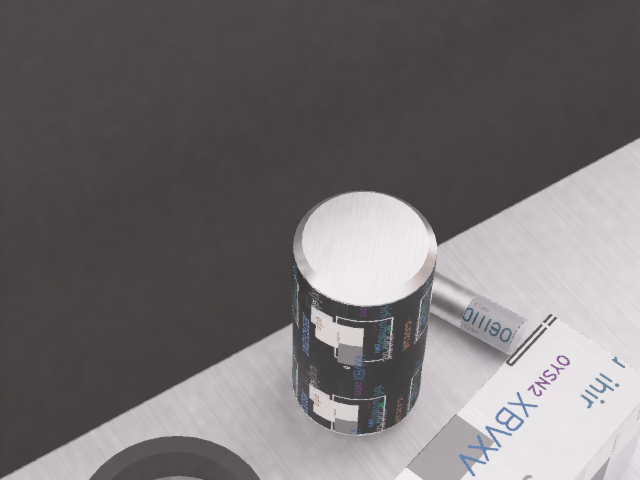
Measured from the camera, the closer of the can at [361, 310] and the battery at [476, 314] is the can.
The depth of the spot at pixel [200, 446] is 775 mm.
A string stretched from the can at [361, 310] to the battery at [476, 314] would measure 131 mm.
The straight-line distance between the spot at pixel [577, 417] and the spot at pixel [200, 446] is 182 mm.
The camera sees the spot at pixel [443, 439] at a depth of 724 mm.
A string stretched from the spot at pixel [246, 354] to the spot at pixel [443, 439] would measure 150 mm.
The camera sees the spot at pixel [458, 287] at a depth of 840 mm.
